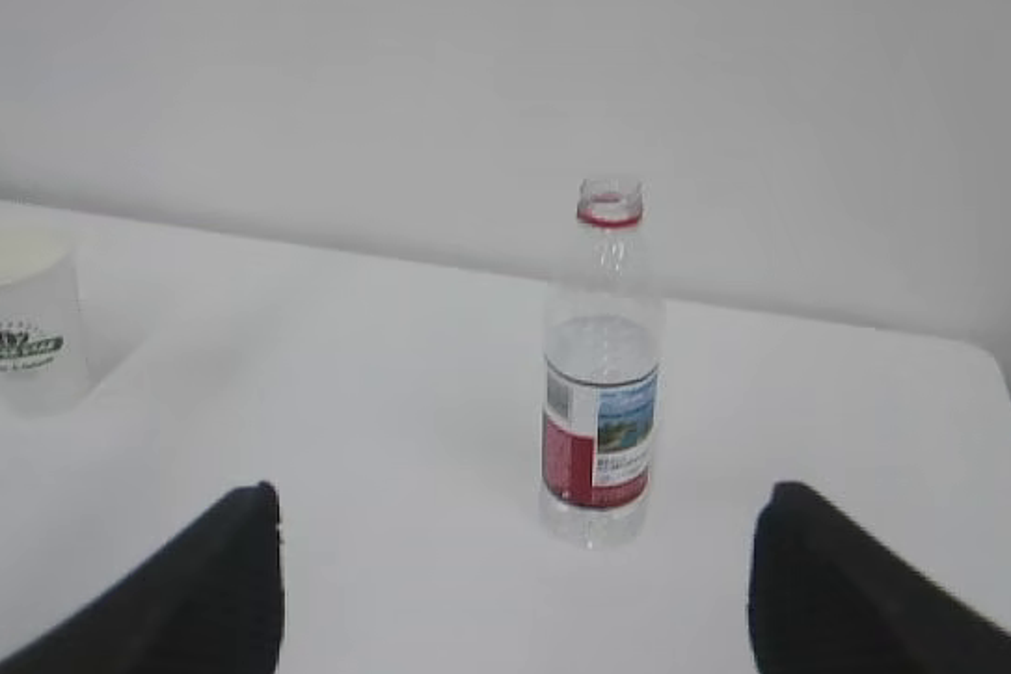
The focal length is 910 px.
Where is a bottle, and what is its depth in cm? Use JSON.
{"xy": [602, 319], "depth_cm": 45.3}
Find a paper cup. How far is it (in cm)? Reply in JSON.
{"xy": [6, 287], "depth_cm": 57.2}
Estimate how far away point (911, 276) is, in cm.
70.4
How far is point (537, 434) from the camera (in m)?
0.612
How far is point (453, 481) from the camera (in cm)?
57.4
